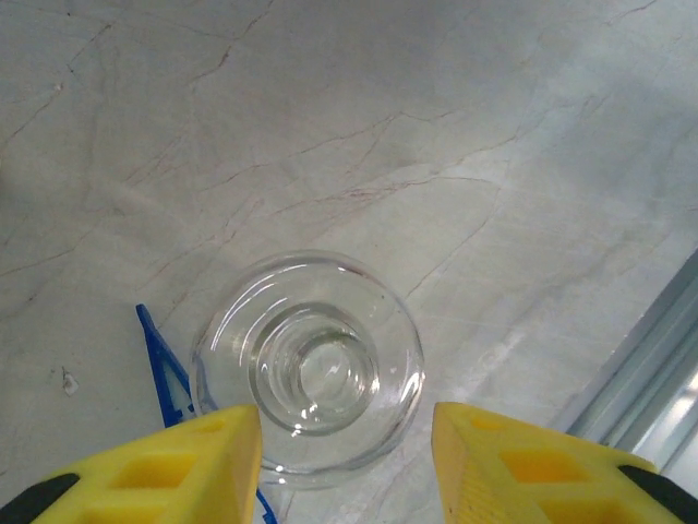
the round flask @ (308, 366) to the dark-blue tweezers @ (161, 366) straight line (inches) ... 2.4
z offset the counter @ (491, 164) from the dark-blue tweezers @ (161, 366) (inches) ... 1.7
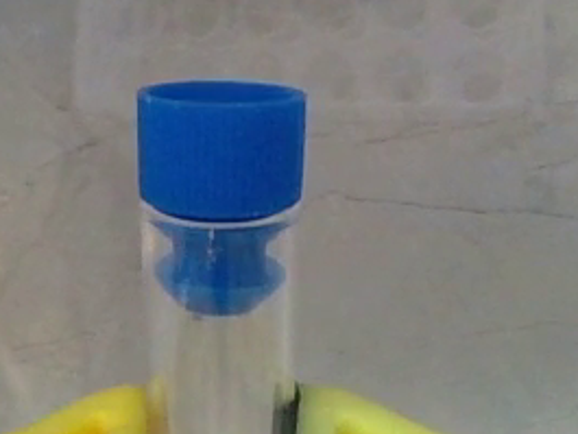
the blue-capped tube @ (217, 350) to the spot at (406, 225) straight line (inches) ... 7.1
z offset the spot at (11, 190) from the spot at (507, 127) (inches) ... 1.7
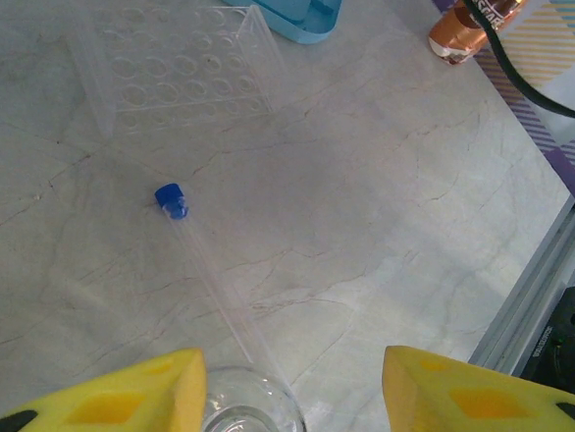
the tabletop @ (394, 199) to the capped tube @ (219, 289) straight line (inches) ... 7.1
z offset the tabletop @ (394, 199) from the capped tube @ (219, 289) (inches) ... 3.9
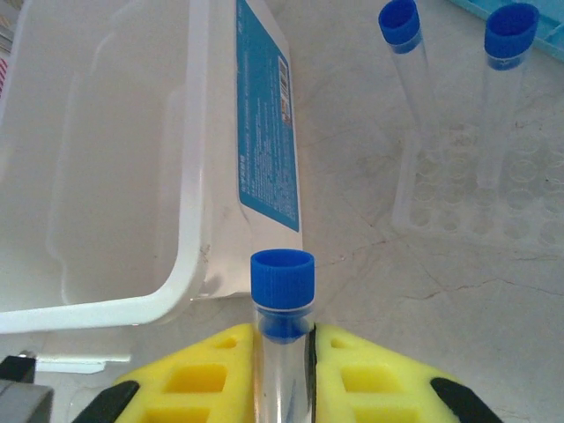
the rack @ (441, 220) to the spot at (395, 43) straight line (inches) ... 6.3
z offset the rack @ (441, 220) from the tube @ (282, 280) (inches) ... 7.5
